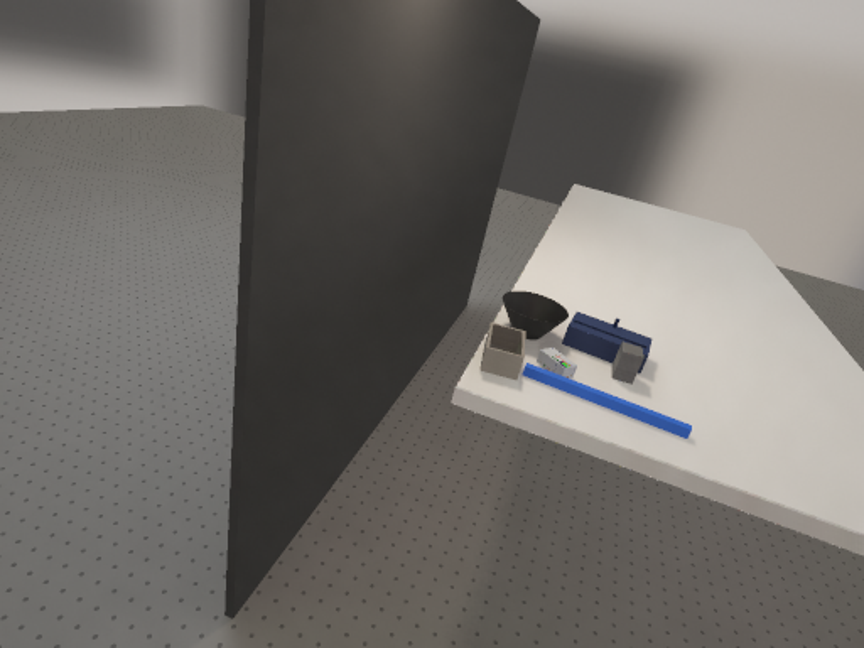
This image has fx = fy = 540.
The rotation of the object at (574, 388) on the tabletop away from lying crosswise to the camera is 23°.
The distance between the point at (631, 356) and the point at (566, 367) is 4 in.
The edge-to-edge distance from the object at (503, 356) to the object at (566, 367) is 1 in.
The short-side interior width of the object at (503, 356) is 2 in.
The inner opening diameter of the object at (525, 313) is 4 in.
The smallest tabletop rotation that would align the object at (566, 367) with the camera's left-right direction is 57°.
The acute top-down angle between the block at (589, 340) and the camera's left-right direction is 25°.
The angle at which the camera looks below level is 27°.
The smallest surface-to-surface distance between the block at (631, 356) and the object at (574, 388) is 3 in.
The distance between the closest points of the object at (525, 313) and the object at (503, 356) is 1 in.
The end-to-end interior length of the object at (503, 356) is 3 in.
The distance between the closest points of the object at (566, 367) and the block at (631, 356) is 3 in.
